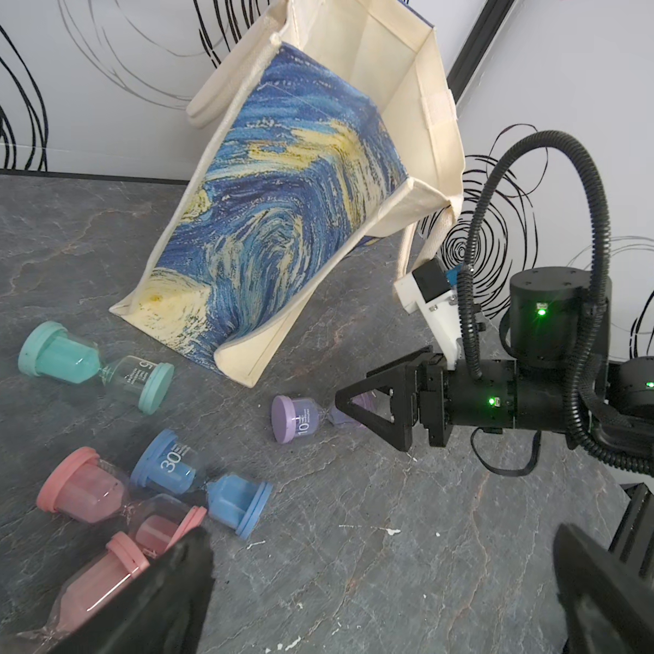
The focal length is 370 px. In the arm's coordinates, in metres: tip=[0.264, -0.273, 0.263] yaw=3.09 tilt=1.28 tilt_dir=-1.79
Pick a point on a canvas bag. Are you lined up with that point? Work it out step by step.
Canvas bag: pixel (332, 78)
Going straight down, the gripper lands at: (208, 647)
Offset right in the picture ≈ -0.047 m, after correcting for the viewing angle (in raw pixels, the point is right of the landing spot)
Offset up in the picture ≈ 0.227 m
Picture right, in the arm's axes = (cos(yaw), sin(yaw)) = (cos(3.09), sin(3.09)) = (-0.999, 0.052)
Picture up, in the arm's axes = (-sin(yaw), cos(yaw)) = (-0.052, -0.999)
Move = offset right × picture right + offset up × picture up = -0.047 × (-0.999, 0.052) + 0.227 × (-0.052, -0.999) = (0.035, -0.229) m
Target = tip + move = (0.264, -0.273) + (0.035, -0.229) = (0.299, -0.502) m
Distance to move = √(0.035² + (-0.229)²) = 0.232 m
Lined up (within 0.02 m)? 0.232 ≥ 0.02, so no
